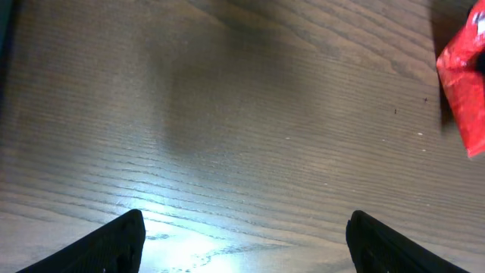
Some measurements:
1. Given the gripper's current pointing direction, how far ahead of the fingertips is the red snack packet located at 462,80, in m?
0.164
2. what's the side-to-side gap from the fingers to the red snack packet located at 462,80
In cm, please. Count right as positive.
21.1
